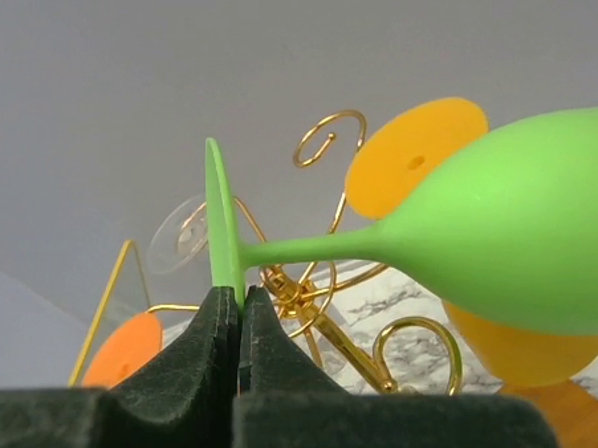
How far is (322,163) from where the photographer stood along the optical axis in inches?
25.26

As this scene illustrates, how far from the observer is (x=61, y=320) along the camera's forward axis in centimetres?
92.4

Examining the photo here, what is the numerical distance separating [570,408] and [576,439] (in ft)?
0.08

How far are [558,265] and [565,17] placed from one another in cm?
42.9

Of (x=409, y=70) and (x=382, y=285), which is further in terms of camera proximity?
(x=382, y=285)

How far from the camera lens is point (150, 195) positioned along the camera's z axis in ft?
2.30

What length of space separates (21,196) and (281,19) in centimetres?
46.4

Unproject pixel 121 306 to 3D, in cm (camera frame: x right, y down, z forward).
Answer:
(-22.8, 10.6, 65.1)

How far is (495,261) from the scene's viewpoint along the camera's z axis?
0.16m

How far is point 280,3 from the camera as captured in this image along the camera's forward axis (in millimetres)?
495

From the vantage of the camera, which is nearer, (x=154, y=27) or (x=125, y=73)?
(x=154, y=27)

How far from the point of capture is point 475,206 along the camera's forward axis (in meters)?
0.16

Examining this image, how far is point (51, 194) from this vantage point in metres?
0.71

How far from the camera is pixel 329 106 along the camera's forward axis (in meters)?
0.58

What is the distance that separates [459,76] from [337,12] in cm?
14.4

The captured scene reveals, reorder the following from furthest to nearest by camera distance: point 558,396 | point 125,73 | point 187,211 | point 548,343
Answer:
point 125,73, point 558,396, point 187,211, point 548,343

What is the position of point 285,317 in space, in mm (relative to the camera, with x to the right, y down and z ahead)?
(-8, 51, 285)
